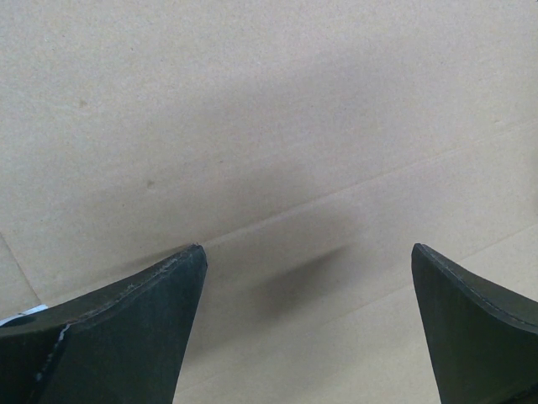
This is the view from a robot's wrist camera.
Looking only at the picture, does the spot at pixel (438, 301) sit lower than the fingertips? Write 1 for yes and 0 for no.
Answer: 1.
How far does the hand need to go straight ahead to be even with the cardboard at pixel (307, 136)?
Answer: 0.043 meters.
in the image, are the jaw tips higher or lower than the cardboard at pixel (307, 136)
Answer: Lower.
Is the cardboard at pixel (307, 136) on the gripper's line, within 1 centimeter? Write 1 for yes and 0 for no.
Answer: 0
